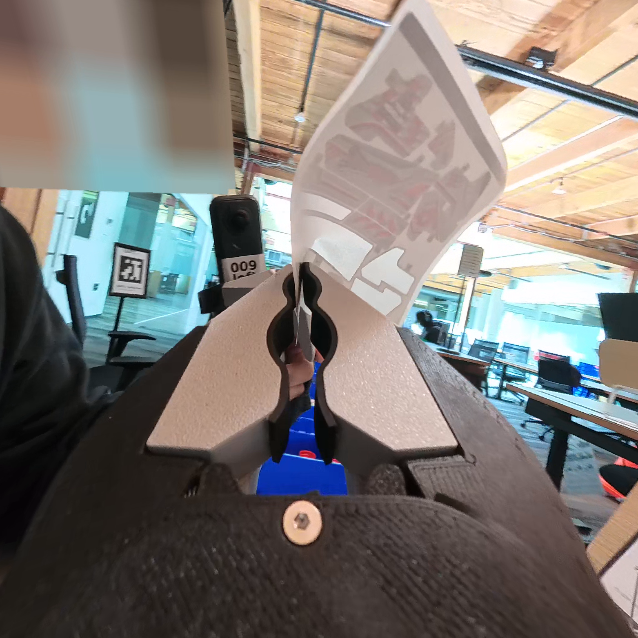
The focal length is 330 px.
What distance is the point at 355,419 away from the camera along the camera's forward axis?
0.07 m

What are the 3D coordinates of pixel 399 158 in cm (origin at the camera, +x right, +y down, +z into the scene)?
(2.7, -5.6, 11.0)

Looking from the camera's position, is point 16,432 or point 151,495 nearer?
point 151,495

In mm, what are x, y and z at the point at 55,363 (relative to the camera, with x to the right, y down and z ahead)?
(-290, 48, 350)

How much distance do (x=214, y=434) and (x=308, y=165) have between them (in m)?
0.08

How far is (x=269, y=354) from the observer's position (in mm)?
86

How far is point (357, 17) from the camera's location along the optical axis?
212.2 centimetres

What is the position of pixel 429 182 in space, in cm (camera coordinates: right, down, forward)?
(4.0, -5.1, 11.9)

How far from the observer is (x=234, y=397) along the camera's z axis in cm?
7.4

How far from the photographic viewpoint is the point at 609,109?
2.63m

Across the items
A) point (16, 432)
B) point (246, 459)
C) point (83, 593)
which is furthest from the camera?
point (16, 432)

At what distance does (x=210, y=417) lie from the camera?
70mm

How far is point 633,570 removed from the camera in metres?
0.32

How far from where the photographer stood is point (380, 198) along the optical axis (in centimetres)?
12.3

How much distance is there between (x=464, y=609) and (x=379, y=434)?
0.03 m

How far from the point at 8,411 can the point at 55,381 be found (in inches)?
1.79

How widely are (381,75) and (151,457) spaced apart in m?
0.11

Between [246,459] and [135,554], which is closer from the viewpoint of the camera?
[135,554]

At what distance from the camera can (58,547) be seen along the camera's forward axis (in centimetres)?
5.1

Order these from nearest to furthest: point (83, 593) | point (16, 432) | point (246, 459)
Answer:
1. point (83, 593)
2. point (246, 459)
3. point (16, 432)

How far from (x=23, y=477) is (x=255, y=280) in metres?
0.34

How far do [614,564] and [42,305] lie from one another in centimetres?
61.0
